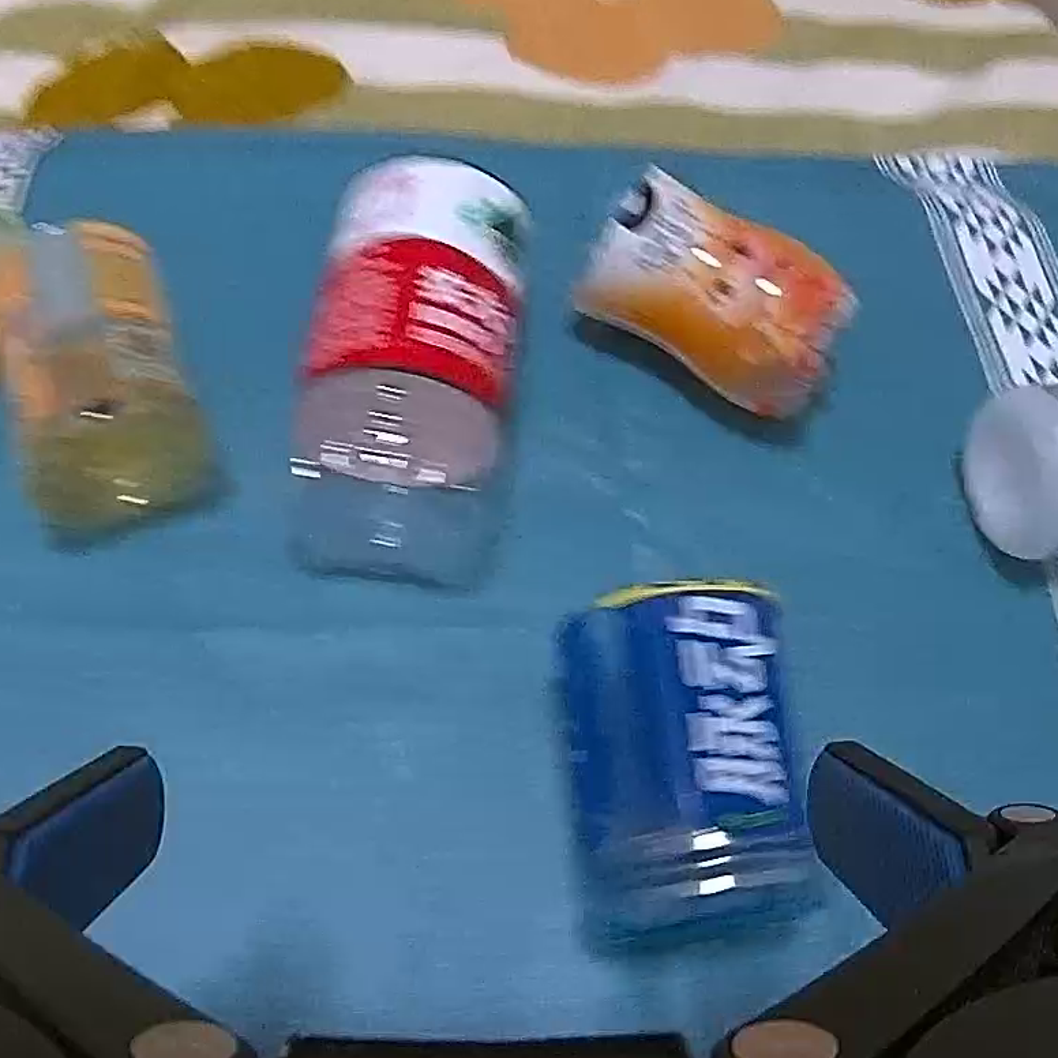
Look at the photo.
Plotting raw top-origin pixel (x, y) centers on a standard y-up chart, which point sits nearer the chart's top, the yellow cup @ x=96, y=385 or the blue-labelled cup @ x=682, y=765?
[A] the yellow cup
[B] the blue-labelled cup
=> [B] the blue-labelled cup
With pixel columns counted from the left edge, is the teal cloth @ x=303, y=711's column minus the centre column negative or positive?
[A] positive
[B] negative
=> [B] negative
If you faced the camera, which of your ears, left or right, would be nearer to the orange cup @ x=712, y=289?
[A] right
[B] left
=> [B] left
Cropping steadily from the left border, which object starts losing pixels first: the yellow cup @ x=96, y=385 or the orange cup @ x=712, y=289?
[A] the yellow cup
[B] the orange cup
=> [A] the yellow cup
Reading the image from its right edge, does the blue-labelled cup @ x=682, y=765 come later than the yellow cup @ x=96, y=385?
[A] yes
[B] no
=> [B] no
